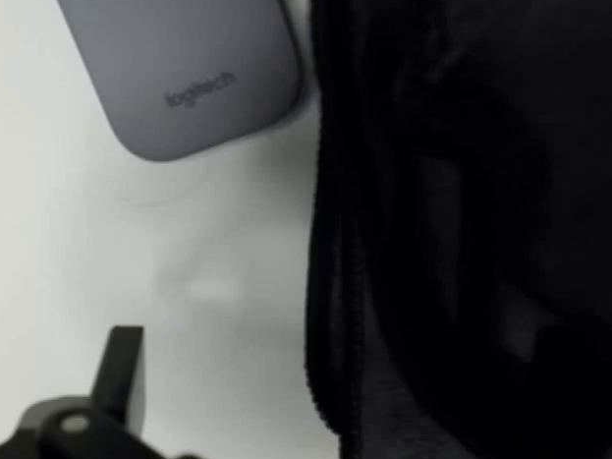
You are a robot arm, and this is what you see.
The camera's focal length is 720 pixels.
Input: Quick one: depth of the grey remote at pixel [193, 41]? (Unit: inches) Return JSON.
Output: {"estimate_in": 6.5}
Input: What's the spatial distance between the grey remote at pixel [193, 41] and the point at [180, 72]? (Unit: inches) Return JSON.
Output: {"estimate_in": 0.3}
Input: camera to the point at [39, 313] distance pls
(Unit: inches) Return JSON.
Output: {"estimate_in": 7.5}
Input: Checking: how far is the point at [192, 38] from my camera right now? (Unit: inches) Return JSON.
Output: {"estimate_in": 6.5}
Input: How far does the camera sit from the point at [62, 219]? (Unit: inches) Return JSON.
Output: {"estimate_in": 7.2}
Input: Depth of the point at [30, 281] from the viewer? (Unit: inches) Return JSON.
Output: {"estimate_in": 7.4}
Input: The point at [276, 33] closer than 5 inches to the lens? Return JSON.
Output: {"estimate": false}
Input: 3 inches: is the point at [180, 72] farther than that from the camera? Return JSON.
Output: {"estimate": true}
